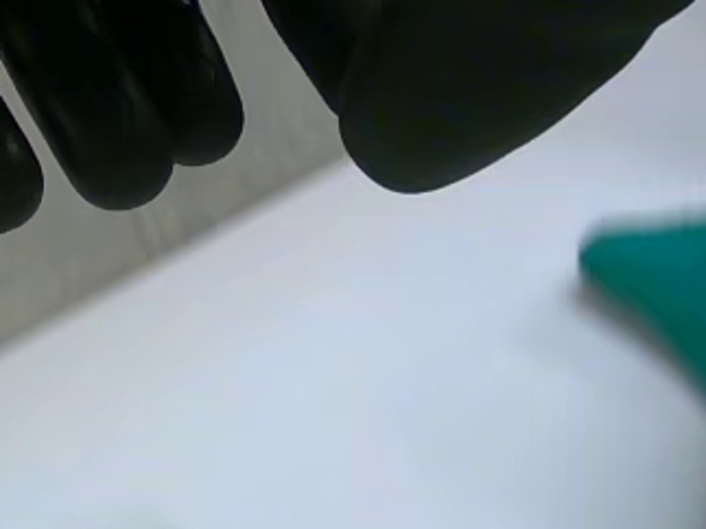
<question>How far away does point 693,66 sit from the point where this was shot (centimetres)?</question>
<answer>About 68.3 cm.</answer>
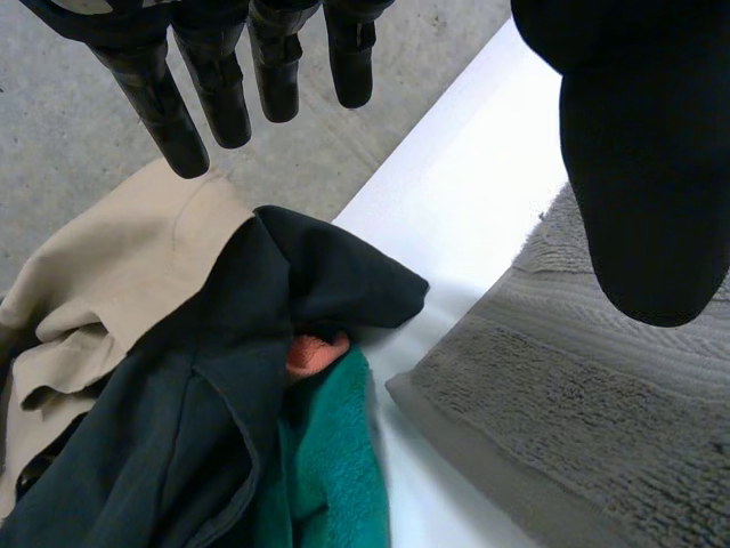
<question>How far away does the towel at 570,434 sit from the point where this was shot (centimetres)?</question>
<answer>About 17.3 cm.</answer>
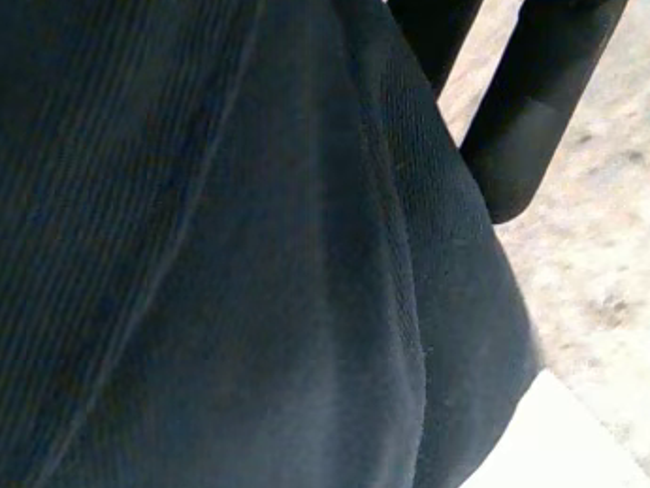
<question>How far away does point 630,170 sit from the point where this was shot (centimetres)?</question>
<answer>About 60.1 cm.</answer>
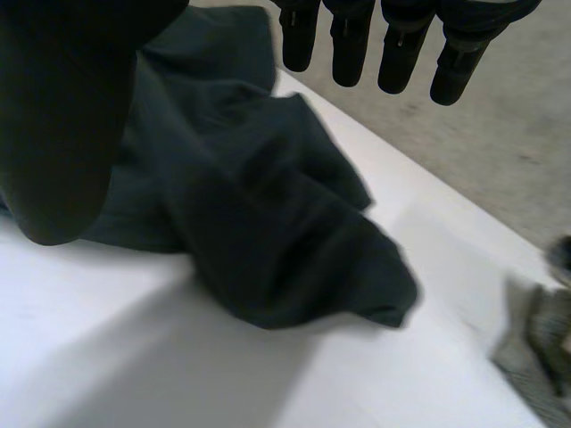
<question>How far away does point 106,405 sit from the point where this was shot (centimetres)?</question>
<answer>About 14.6 cm.</answer>
